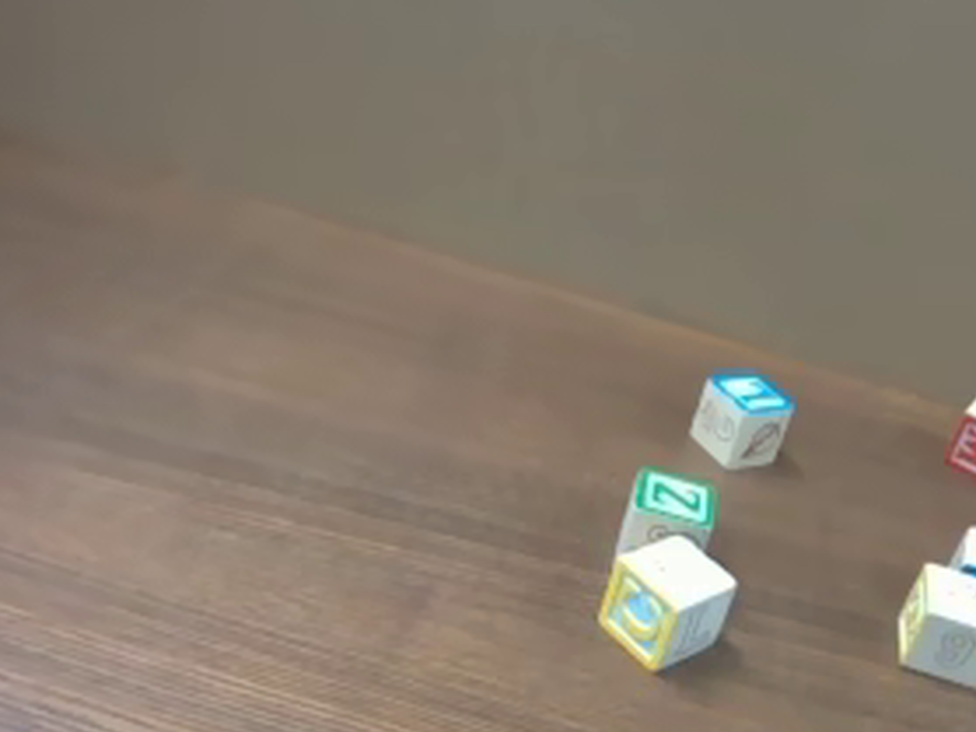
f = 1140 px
**Question:** Looking at the picture, what's the actual width of the airplane cube seen at (662, 607)? I need it in cm. Format: JSON
**Answer:** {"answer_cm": 4.2}

